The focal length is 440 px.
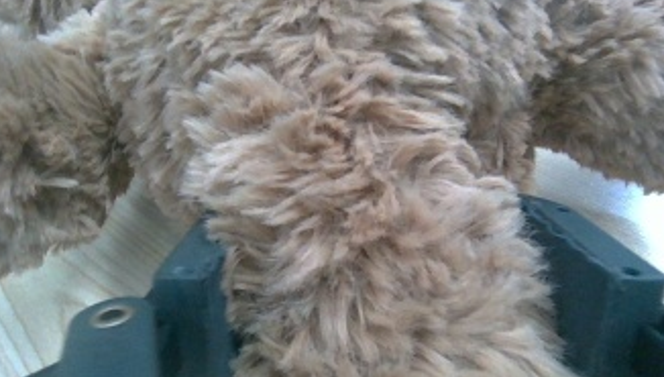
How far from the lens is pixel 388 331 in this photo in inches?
2.71

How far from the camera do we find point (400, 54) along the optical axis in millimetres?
77

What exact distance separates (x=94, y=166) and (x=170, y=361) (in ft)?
0.209

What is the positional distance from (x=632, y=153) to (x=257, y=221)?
0.087m

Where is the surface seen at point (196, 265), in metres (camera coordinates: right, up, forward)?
(-0.022, -0.013, 0.072)

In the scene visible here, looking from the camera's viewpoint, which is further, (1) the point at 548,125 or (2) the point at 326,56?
(1) the point at 548,125

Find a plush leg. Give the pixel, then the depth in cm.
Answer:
(375, 314), 6.9 cm

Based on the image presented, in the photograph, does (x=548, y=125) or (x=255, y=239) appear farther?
(x=548, y=125)

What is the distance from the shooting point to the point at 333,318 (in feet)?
0.229

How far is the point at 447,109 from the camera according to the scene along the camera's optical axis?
0.078m

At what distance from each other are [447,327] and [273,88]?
0.049 m

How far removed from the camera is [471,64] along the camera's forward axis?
0.263ft

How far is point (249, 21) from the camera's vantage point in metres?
0.081

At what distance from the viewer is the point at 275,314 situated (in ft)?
0.238

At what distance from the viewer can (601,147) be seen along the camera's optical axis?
10.6 cm

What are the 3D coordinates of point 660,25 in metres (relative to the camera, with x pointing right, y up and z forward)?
(0.068, 0.034, 0.089)
